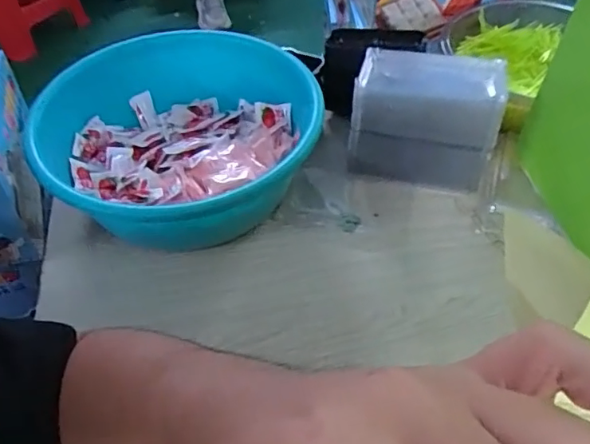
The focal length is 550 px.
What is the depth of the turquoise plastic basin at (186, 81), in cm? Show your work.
Edges: (24, 136), (320, 136)
Physical size ≈ 30.7 cm
Apparent size = 320 − 24 = 296 px
Distance from the camera = focal length × physical size ÷ apparent size = 550 × 30.7 ÷ 296 = 57.0 cm
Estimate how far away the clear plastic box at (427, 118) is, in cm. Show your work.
Edges: (351, 118), (502, 118)
Physical size ≈ 15.9 cm
Apparent size = 502 − 351 = 151 px
Distance from the camera = focal length × physical size ÷ apparent size = 550 × 15.9 ÷ 151 = 57.9 cm
